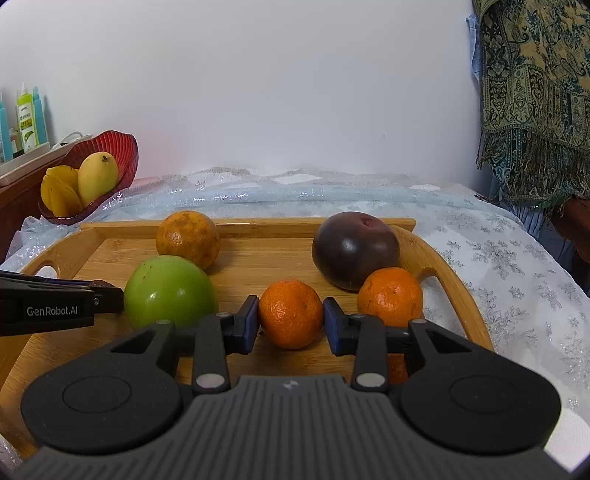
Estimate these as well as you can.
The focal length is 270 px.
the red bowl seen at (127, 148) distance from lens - 0.406 m
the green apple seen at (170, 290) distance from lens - 0.132 m
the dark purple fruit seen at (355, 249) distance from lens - 0.179 m
